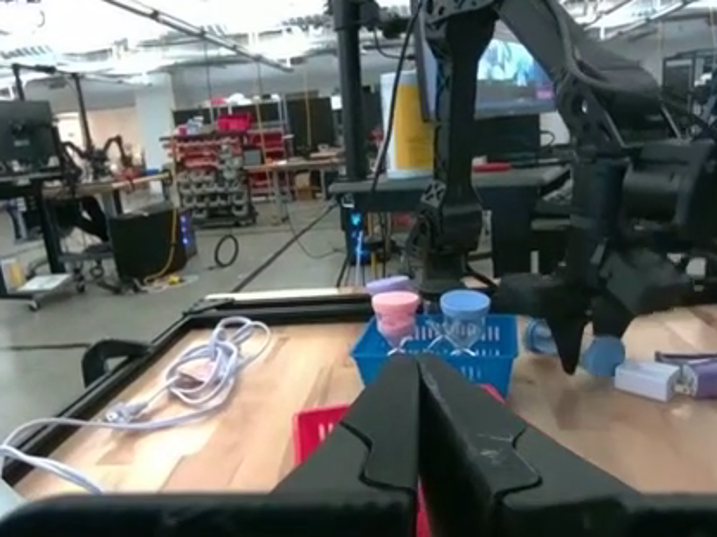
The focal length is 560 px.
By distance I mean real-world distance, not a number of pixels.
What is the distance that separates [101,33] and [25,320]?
2702 mm

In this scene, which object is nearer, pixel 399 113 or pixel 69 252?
pixel 399 113

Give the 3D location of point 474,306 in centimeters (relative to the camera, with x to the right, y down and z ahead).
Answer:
(10.1, 3.3, 48.5)

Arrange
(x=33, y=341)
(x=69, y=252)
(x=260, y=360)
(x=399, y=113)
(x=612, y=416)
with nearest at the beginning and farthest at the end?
(x=612, y=416) → (x=260, y=360) → (x=399, y=113) → (x=33, y=341) → (x=69, y=252)

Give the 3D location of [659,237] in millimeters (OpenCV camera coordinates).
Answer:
(251, -26, 461)

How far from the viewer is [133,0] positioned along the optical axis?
472.7 cm

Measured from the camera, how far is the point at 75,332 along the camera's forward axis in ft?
11.132

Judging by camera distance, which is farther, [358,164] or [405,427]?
[358,164]

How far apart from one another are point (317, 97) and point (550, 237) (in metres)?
4.531

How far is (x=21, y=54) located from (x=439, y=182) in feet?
18.032

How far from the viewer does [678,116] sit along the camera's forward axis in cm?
45.9

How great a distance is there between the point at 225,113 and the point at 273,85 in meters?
0.518

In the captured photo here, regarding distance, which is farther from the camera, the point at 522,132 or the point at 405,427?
the point at 522,132

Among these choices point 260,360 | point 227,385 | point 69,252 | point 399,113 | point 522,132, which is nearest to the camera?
point 227,385

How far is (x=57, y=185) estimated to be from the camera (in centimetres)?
399.1

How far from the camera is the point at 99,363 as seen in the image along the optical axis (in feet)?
2.173

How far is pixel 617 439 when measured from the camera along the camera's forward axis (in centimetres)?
43.9

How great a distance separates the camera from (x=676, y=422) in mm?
454

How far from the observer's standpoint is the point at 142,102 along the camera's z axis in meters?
5.136

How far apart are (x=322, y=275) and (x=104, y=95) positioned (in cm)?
288.9

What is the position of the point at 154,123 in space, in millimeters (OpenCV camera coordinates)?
(-1869, -1332, 5177)

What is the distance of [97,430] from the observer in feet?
1.736

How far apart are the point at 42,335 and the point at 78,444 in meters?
3.367
